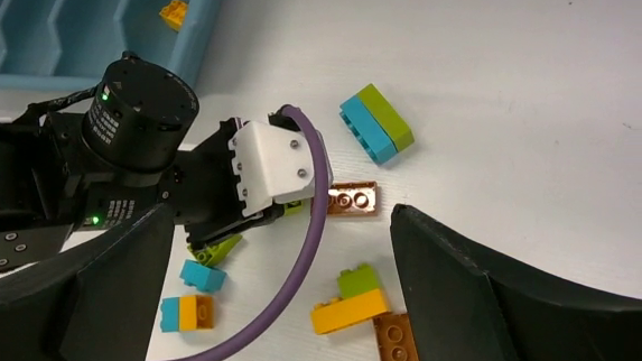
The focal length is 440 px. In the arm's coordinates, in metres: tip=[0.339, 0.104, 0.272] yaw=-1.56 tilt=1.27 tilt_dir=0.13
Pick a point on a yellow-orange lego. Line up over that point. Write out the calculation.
Yellow-orange lego: at (342, 313)
Spot straight below the gripper: (397, 287)
Offset right in the image: about -0.042 m
Offset up in the image: about -0.022 m
Image right, in the arm's axes = (cos(yaw), sin(yaw)) = (cos(-1.56), sin(-1.56)) = (0.011, -1.000)
Image up, in the arm's axes = (-sin(yaw), cos(yaw)) = (1.000, 0.011)
Move = offset right * image right + offset up * image up = -0.042 * (0.011, -1.000) + (-0.022) * (1.000, 0.011) = (-0.022, 0.042) m
Target = tip + move = (0.339, 0.104) + (-0.022, 0.042) = (0.317, 0.146) m
Length of the move = sqrt((-0.022)^2 + 0.042^2) = 0.047 m
Lined up to begin with (within 0.02 m)? 0.047 >= 0.02, so no
